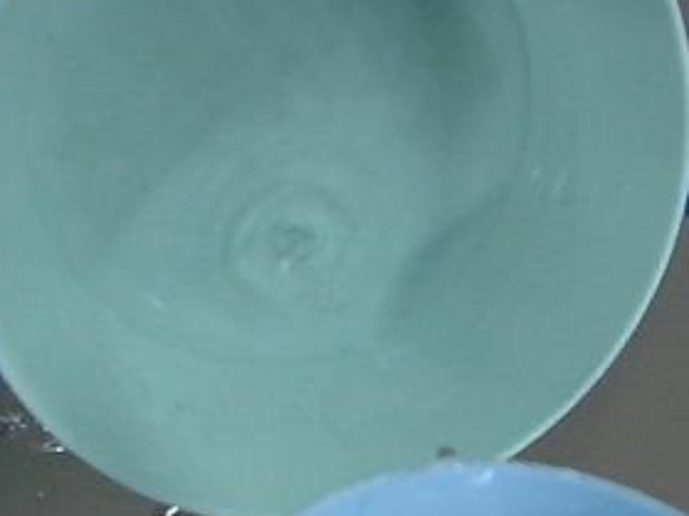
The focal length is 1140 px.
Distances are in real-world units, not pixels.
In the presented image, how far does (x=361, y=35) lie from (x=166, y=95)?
37 millimetres

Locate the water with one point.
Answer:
[292,233]

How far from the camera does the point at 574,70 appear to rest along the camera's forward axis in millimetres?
205

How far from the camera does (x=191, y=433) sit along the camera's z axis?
202 mm

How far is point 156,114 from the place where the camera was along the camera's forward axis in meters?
0.204

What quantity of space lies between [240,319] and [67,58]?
59 millimetres

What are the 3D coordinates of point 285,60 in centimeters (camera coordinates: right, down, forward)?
(-1.1, -3.6, 20.8)

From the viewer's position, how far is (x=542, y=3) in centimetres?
20.1

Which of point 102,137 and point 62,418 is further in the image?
point 102,137

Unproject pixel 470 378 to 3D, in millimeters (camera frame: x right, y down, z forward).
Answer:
(24, 23, 215)

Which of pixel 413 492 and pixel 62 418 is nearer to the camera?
pixel 413 492

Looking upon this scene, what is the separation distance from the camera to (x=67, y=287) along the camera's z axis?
0.203 m

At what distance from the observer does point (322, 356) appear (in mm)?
225

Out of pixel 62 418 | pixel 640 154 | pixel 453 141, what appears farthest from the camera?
pixel 453 141

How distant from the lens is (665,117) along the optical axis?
19.3 centimetres

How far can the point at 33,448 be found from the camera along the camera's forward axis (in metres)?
0.225

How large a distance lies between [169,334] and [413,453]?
0.051m

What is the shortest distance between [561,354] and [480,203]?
0.035 metres
